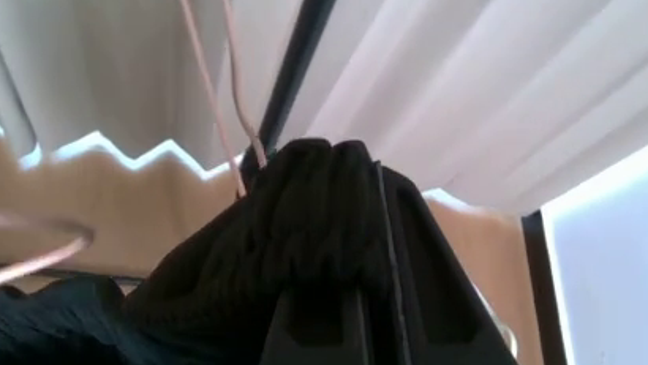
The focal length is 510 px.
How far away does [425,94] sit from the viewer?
106.7 cm

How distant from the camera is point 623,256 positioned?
1.26m

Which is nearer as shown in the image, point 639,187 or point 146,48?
point 146,48

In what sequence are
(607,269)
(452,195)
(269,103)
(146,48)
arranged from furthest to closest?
(452,195)
(607,269)
(269,103)
(146,48)

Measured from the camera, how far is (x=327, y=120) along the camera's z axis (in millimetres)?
1187

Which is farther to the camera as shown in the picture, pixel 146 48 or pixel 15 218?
pixel 15 218

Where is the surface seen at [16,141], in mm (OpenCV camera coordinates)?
(-689, -91, 1153)

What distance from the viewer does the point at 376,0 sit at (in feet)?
2.79

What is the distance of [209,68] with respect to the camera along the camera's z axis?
1032 millimetres

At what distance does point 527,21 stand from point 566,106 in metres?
0.30

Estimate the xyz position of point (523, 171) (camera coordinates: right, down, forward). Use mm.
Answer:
(536, -28, 1381)

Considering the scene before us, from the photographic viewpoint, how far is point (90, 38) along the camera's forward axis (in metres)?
0.94

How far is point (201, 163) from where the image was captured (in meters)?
1.33

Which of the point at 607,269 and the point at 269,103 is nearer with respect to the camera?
the point at 269,103

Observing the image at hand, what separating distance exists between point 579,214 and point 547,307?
285mm

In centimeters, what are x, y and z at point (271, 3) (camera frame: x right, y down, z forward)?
(-8.8, -29.8, 87.6)

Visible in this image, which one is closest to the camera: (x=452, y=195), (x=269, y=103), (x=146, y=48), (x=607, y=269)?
(x=146, y=48)

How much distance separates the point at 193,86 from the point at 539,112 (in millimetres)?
749

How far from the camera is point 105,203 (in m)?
1.28

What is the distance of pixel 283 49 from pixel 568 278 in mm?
1016

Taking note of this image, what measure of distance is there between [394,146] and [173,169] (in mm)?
584

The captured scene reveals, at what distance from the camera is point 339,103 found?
1.13 m

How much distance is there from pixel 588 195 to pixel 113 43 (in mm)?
1232
